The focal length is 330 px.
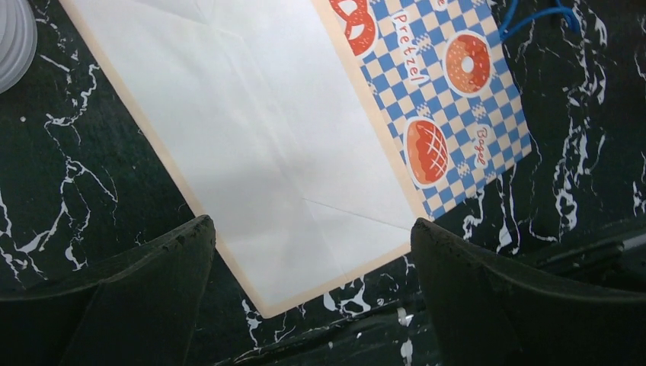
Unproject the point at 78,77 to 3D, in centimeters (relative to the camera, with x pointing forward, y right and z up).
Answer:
(21.2, -15.6, 7.1)

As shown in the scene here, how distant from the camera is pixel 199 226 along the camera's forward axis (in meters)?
0.130

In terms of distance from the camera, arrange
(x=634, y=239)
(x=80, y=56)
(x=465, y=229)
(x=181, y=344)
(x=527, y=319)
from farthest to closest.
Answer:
(x=634, y=239) → (x=465, y=229) → (x=80, y=56) → (x=181, y=344) → (x=527, y=319)

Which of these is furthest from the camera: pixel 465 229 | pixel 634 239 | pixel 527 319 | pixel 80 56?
pixel 634 239

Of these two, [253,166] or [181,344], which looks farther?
[253,166]

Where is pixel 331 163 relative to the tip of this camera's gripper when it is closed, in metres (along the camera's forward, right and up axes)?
(0.107, 0.014, 0.035)

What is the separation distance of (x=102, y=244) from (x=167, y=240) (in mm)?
156

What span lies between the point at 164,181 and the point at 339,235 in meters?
0.139

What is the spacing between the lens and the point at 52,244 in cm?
22.1

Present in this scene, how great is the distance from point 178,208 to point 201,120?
66 millimetres

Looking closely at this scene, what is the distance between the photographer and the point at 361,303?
0.930 feet

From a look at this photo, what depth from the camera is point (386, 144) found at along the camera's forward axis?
0.837 feet

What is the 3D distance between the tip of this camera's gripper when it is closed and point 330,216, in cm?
11.7

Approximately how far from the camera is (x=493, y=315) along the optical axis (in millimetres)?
81

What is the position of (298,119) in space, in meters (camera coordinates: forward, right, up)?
(0.247, -0.014, 0.050)

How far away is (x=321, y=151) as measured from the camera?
0.255 metres

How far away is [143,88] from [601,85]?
1.331 ft

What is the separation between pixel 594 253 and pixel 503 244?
0.393ft

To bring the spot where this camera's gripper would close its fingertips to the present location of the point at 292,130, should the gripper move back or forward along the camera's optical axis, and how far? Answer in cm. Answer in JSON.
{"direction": "forward", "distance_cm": 9.8}

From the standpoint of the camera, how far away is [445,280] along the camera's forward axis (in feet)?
0.362

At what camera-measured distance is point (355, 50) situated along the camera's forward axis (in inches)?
9.53

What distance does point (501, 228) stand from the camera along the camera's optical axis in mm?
309

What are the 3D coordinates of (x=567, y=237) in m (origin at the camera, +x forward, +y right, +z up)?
(0.330, 0.254, -0.052)

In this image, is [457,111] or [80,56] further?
[457,111]

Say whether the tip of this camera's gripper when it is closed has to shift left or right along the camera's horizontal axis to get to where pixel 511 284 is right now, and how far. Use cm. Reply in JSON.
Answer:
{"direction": "right", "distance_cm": 4.7}

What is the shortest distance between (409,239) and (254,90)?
176mm

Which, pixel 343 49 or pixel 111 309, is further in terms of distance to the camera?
pixel 343 49
